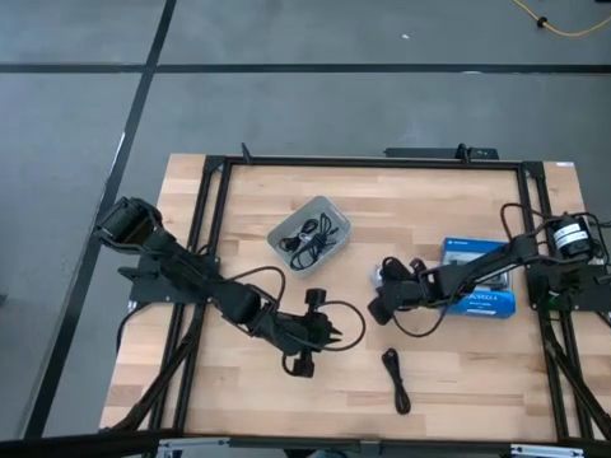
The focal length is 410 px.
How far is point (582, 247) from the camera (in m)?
0.68
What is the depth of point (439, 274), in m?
0.84
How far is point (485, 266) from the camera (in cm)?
75.8
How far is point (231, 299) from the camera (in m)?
0.73
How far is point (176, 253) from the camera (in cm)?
68.1
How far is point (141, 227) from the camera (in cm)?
70.9
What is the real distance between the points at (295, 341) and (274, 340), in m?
0.04
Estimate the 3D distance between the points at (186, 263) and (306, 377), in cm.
32.2
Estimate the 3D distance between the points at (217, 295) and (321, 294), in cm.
21.9
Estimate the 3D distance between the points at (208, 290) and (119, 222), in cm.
18.4
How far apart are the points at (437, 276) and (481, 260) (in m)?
0.11
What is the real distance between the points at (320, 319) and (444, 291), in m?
0.26
